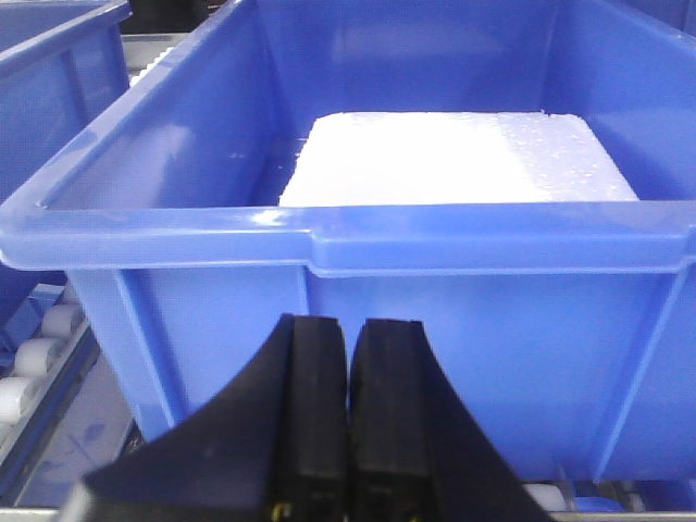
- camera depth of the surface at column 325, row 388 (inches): 3.6
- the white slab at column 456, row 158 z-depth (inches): 16.3
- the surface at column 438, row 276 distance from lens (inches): 7.7
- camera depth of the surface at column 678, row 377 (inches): 8.9
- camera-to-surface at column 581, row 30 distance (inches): 19.4
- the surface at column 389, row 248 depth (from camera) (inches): 6.7
